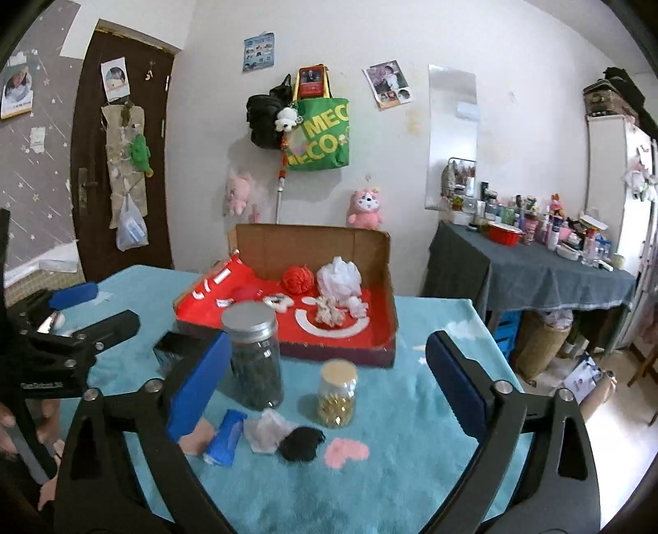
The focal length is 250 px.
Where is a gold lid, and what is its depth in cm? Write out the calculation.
Position in the image: (339, 372)
Edges: (320, 372), (356, 372)
Size in pixels = 356 - 320 = 36 px
Real size ≈ 3.5 cm
Distance from the camera = focal length * real size / size in pixels = 250 * 3.5 / 36 = 24.3 cm
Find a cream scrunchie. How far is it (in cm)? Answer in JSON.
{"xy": [329, 314], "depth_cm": 42.3}
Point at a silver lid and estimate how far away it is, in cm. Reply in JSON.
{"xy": [249, 320], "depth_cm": 23.3}
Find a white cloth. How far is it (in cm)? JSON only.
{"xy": [265, 429], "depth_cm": 21.8}
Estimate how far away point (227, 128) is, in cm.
134.9
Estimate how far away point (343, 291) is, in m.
0.50
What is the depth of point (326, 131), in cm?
110.2
